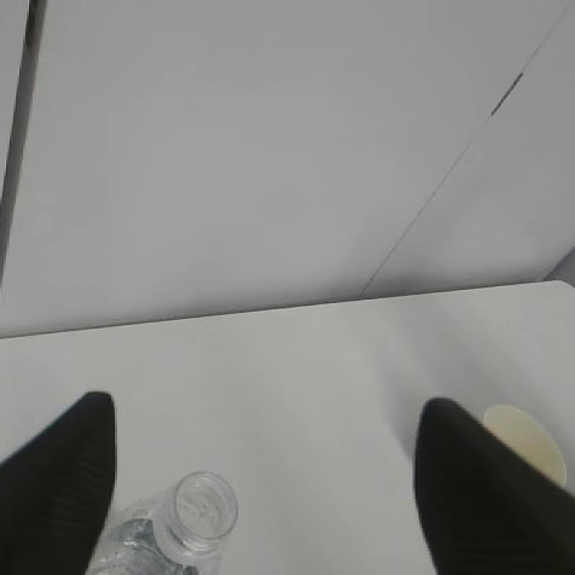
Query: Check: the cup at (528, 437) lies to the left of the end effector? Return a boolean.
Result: false
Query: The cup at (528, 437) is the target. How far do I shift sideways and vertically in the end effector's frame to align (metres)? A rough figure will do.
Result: right by 0.22 m and down by 0.24 m
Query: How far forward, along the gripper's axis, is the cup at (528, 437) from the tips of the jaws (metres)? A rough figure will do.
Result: 0.31 m
